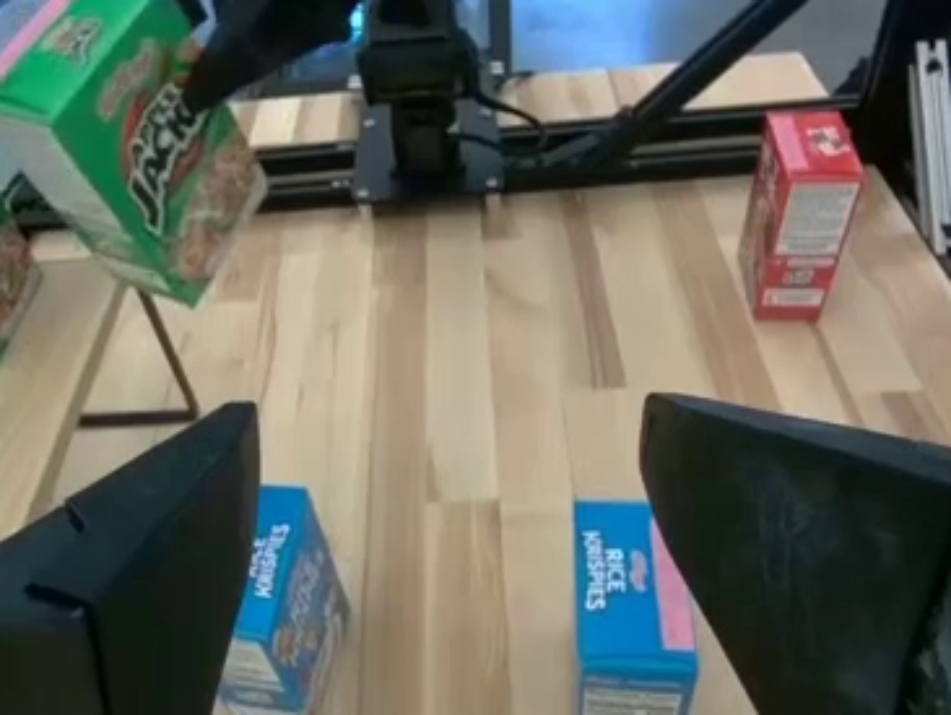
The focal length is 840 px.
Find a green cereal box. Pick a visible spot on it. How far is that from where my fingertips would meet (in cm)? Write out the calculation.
Where the fingertips would meet: at (446, 438), depth ≈ 11.0 cm
Green cereal box: at (115, 126), depth ≈ 29.5 cm
Forward = object depth - fingertip depth = 29.5 - 11.0 = 18.5 cm
Right of the fingertips ≈ -9.9 cm
Down from the fingertips ≈ -7.7 cm
Straight-line distance = sqrt(forward^2 + right^2 + down^2) = sqrt(18.5^2 + (-9.9)^2 + (-7.7)^2) = 22.4 cm
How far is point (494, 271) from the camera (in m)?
0.648
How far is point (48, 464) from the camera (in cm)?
37.8
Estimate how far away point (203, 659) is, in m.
0.083
